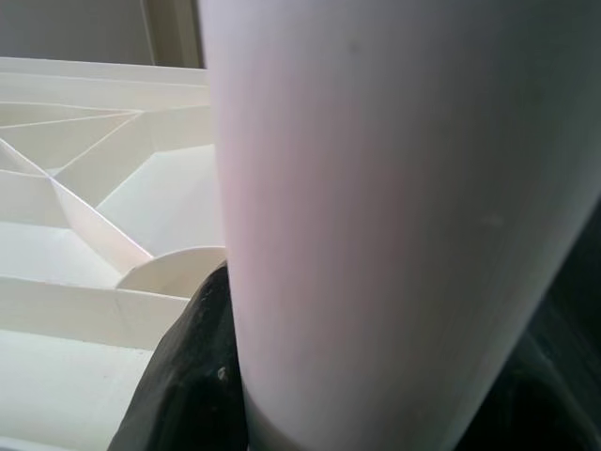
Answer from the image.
What is the distance between the camera and the spot at 367,184?
Approximately 4.4 cm
How far back from the lens is the spot at 209,312?
Approximately 6.4 cm
How far would I have to move to get from the spot at 268,98 to the spot at 402,176 in a straight line?
Approximately 1.8 cm
